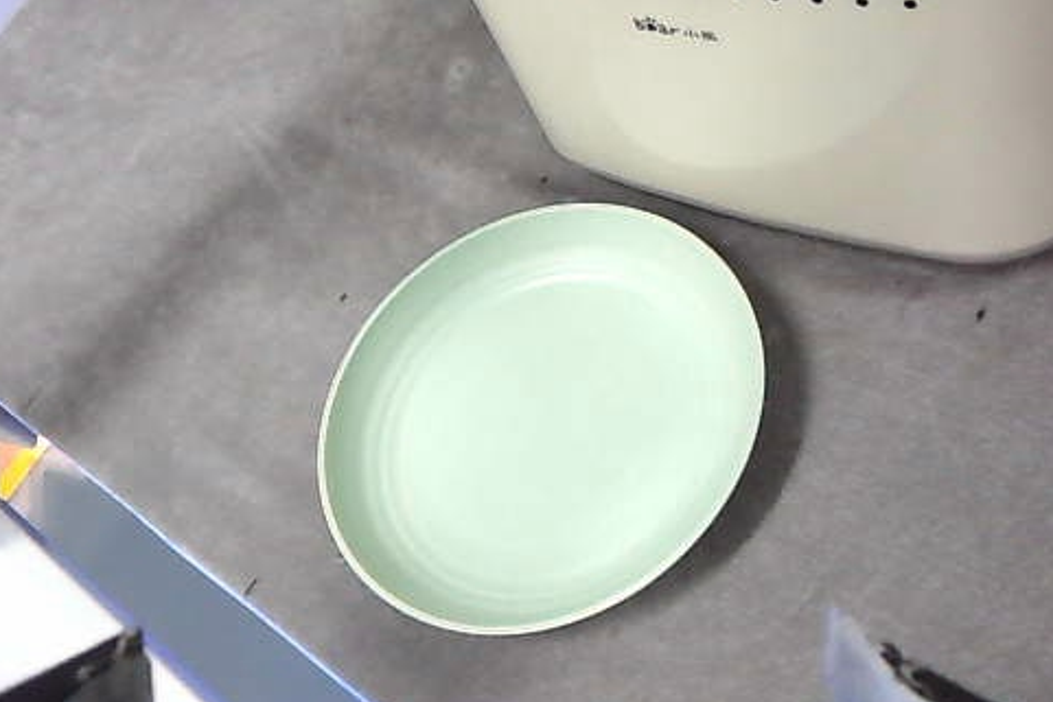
> How wide must the gripper open to fit around the plate seen at (539, 412)? (Unit: inches)
My estimate is 7.8 inches.
> What distance separates the plate seen at (539, 412) from the camera? (Unit: inches)
It's roughly 16.9 inches from the lens.
